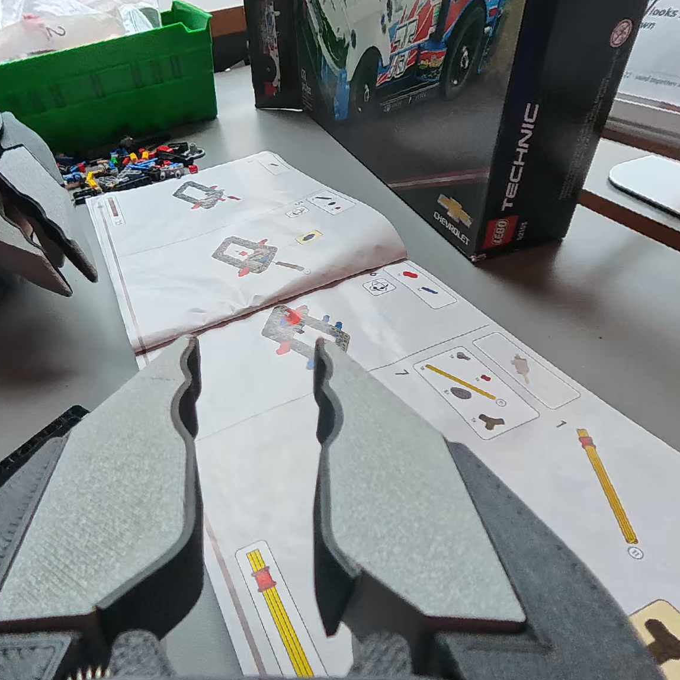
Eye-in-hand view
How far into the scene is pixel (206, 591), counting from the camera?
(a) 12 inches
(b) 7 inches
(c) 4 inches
b
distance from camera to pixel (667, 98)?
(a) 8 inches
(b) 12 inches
b
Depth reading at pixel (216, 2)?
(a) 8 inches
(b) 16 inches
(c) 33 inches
c
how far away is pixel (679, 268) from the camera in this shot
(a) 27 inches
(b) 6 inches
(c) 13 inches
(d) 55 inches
c
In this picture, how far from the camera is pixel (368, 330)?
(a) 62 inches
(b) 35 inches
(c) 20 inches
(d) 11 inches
d
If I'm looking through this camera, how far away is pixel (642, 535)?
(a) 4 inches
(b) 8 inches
b
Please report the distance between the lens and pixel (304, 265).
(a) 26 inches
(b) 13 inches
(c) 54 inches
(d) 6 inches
b
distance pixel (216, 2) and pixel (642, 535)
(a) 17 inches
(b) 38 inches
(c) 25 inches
b
